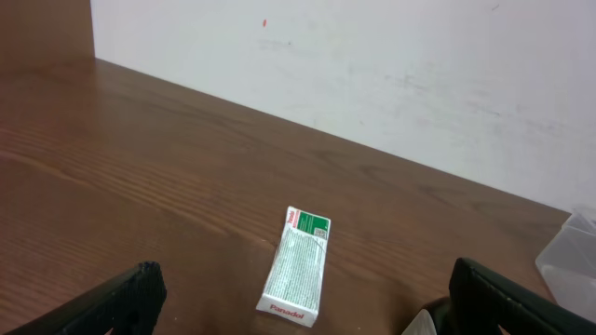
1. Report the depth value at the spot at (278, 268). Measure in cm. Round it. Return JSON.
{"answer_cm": 27}
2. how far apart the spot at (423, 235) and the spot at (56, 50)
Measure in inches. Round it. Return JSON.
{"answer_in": 28}
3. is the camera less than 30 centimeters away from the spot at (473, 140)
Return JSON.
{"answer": false}
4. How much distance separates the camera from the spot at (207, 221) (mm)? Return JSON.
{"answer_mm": 336}
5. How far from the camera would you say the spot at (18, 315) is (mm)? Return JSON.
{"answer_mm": 214}
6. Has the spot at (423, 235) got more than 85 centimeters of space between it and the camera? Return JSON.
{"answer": false}
